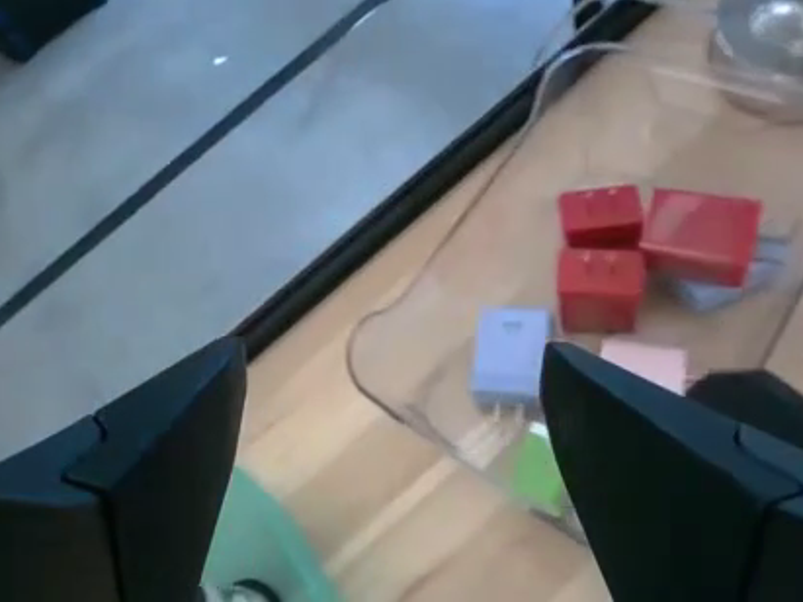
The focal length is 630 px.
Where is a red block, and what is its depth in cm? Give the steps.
Location: (702, 229)
Edges: (693, 280), (707, 193)
Size in pixels = √((707 − 693)² + (280 − 193)²) = 88 px
Physical size ≈ 5.0 cm
Distance = focal length × physical size / size in pixels = 630 × 5.0 / 88 = 35.8 cm
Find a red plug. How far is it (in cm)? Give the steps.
Location: (602, 212)
Edges: (600, 188), (600, 247)
Size in pixels = 247 − 188 = 59 px
Physical size ≈ 3.5 cm
Distance = focal length × physical size / size in pixels = 630 × 3.5 / 59 = 37.4 cm
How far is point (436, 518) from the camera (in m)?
0.375
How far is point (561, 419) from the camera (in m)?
0.097
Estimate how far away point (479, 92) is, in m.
1.656
